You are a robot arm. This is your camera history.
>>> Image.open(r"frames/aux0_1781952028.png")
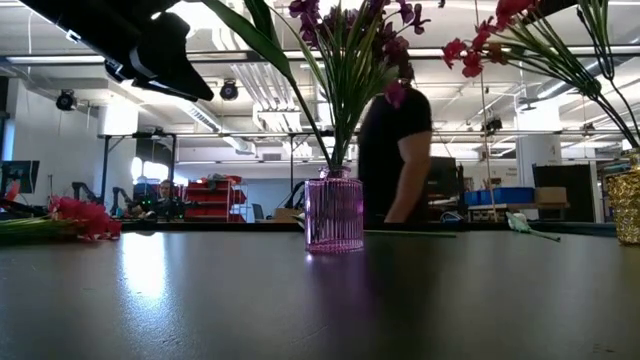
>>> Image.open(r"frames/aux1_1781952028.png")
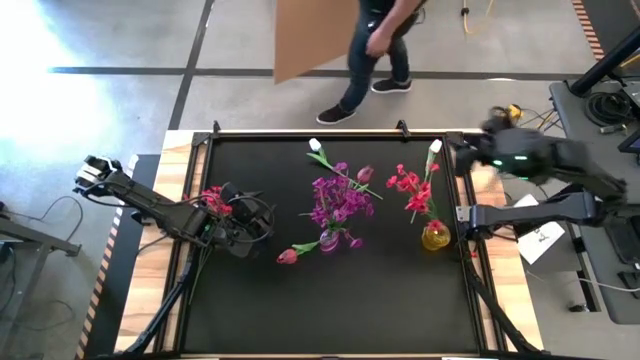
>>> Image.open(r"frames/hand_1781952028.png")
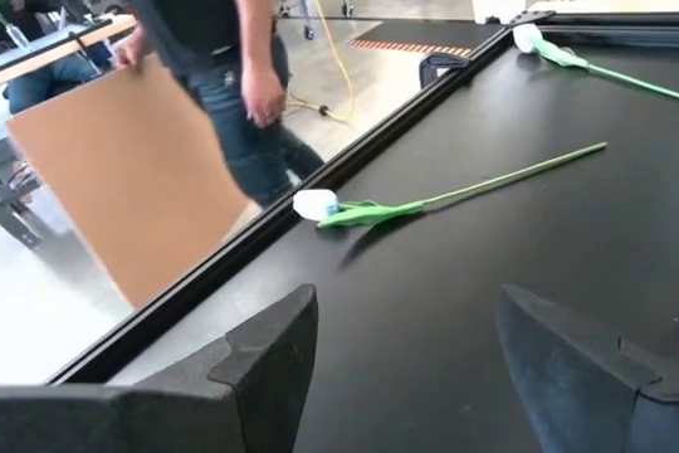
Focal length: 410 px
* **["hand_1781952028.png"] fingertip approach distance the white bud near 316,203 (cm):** 31.4
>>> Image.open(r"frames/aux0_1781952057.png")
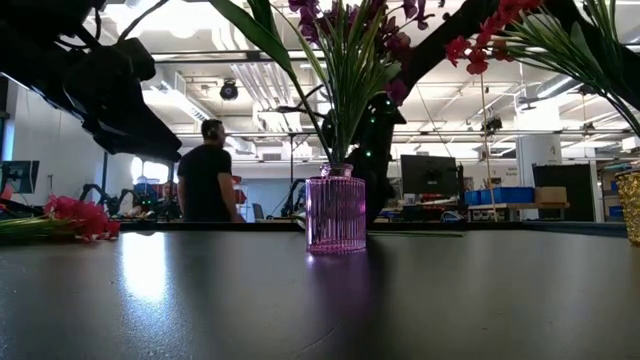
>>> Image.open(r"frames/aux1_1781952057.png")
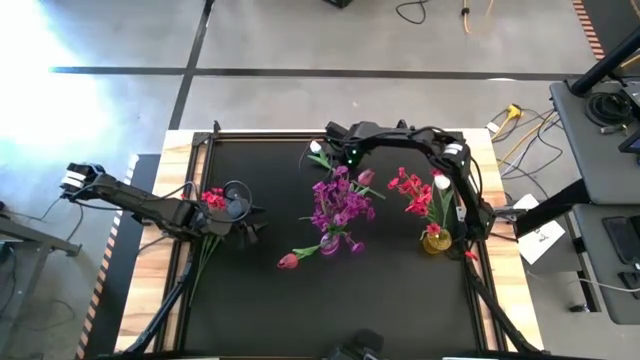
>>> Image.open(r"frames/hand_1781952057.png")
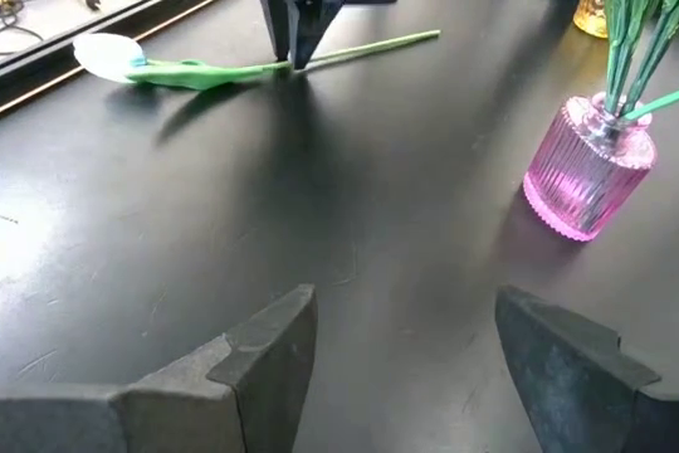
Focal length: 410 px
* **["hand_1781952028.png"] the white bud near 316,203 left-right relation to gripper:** left
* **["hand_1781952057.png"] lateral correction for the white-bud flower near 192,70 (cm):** left 15.5
